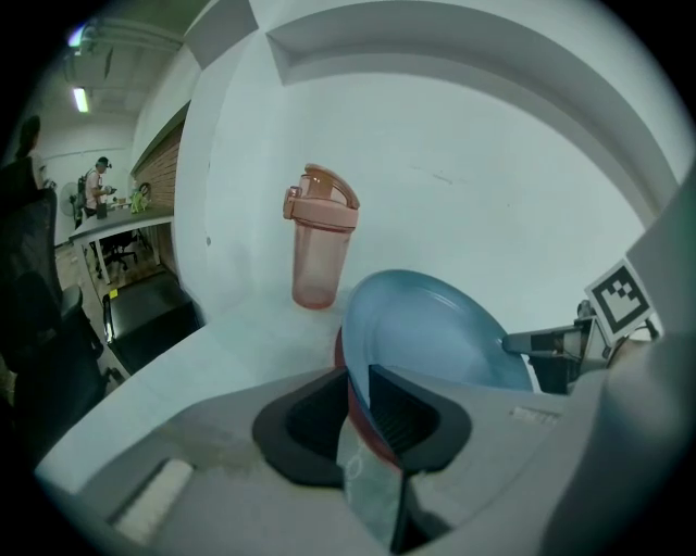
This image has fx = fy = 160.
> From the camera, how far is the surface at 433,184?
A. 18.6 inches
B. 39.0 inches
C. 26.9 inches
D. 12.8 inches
D
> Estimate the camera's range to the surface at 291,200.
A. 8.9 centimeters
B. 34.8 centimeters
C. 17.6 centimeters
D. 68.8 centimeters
C
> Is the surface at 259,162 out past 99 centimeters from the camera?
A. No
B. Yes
A
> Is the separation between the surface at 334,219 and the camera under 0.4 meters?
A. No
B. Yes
B
